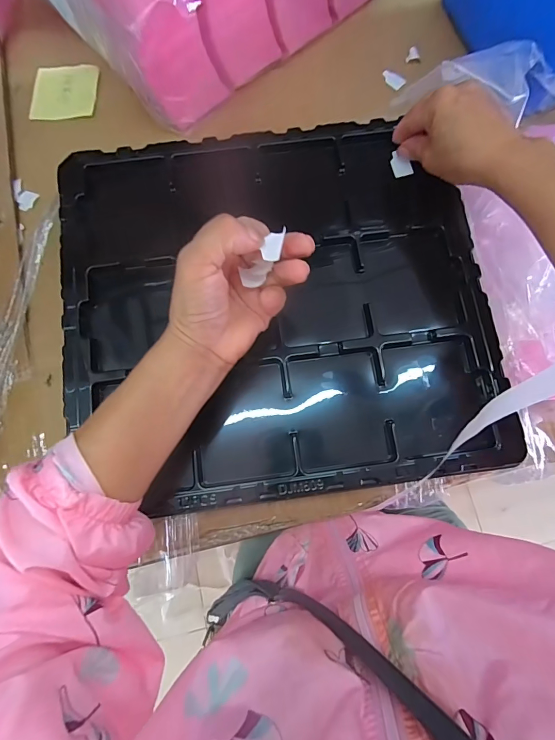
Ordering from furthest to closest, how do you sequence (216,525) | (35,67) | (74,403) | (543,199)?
(35,67), (216,525), (74,403), (543,199)

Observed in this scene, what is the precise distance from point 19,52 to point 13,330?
0.36 m

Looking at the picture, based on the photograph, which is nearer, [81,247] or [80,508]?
[80,508]

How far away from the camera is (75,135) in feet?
1.40

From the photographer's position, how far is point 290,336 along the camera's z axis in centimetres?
39.9

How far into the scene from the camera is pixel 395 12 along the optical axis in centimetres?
45.7

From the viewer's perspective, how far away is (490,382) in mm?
313

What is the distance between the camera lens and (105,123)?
0.43 meters

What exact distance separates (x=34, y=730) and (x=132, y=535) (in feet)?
0.31

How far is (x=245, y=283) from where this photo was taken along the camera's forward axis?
245 millimetres

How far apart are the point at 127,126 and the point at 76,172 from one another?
0.437 ft

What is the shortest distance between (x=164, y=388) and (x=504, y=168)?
280 millimetres

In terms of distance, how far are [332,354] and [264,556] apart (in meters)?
0.30

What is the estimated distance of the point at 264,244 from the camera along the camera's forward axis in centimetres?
22.6

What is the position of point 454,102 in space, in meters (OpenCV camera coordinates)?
(0.132, -0.200, 0.278)

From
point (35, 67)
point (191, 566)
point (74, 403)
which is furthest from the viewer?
point (191, 566)

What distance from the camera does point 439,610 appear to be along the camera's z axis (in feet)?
0.77

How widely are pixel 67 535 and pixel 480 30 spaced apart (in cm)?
65.1

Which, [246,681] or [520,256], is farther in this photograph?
[520,256]

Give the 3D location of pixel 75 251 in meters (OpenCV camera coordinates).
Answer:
(-0.185, -0.109, 0.339)

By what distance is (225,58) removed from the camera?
39.8cm

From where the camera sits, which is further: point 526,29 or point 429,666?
point 526,29

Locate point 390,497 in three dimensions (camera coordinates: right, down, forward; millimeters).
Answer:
(105, 117, 342)
